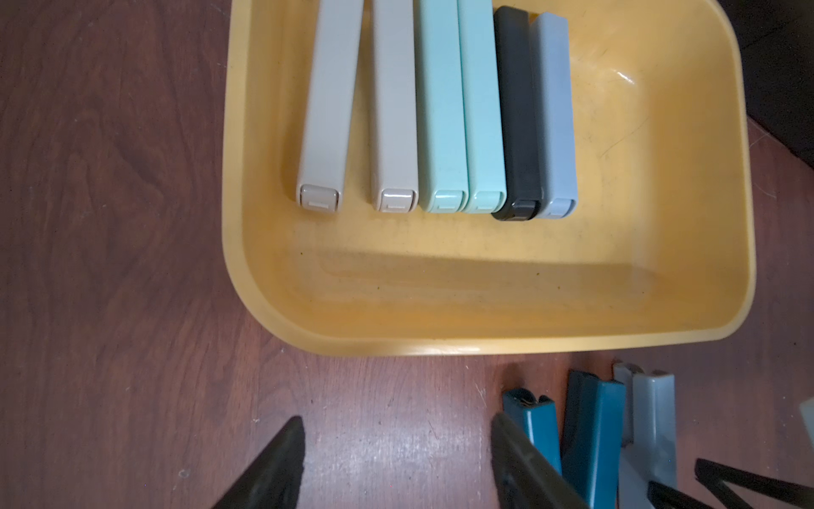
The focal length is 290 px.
Tell the distance of the fingers tips to the slim mint green plastic bar at (x=439, y=87).
[A] 18 cm
[B] 11 cm
A
